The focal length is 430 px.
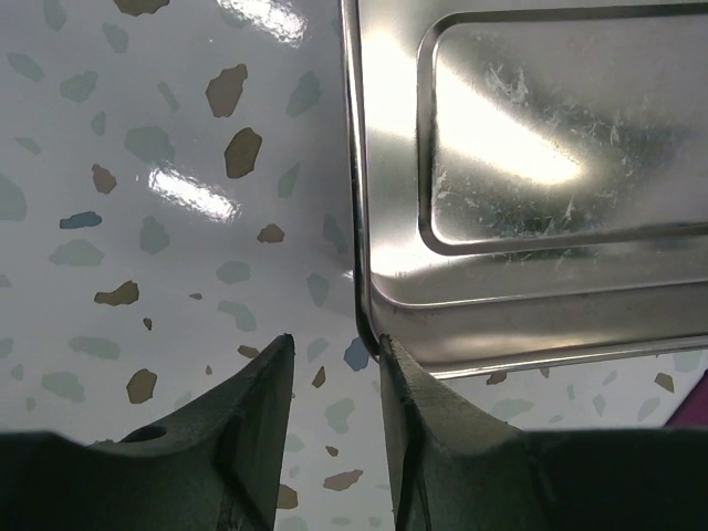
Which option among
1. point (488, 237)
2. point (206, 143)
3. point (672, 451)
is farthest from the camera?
point (488, 237)

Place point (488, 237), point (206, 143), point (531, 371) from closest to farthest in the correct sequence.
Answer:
point (206, 143) < point (488, 237) < point (531, 371)

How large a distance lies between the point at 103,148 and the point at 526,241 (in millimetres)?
176

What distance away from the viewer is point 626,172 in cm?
18.3

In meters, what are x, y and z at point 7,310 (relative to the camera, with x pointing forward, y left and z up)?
(0.179, 0.149, -0.017)

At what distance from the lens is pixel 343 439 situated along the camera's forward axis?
0.223m

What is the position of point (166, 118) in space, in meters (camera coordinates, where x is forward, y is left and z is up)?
(0.159, 0.072, 0.056)

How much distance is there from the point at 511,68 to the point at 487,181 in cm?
4.4

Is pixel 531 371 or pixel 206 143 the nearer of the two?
pixel 206 143

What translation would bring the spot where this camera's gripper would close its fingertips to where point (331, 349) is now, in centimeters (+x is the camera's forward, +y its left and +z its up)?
(5.5, 0.6, -1.3)

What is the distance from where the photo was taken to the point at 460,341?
20.4cm

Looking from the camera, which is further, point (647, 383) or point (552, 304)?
point (647, 383)

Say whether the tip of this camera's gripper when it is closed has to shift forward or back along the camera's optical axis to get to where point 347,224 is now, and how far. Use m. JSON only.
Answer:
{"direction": "forward", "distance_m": 0.033}

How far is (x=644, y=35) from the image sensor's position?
164 mm

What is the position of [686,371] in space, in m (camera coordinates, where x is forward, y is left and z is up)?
(0.231, -0.176, -0.055)

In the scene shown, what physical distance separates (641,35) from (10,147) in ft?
0.792

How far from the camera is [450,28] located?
157 millimetres

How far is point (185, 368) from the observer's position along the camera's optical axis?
0.651ft

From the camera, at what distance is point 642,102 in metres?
0.173

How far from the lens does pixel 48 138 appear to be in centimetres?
15.7

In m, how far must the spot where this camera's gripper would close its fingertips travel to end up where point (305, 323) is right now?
0.051

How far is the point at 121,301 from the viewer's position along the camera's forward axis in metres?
0.183

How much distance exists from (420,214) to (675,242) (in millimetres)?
123

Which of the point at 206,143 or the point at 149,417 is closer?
the point at 206,143

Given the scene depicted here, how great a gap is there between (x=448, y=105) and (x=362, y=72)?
3.6 centimetres

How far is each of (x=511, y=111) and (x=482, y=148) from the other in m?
0.018

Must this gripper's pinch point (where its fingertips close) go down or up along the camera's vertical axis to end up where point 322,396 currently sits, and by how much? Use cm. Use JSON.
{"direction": "down", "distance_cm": 3.8}
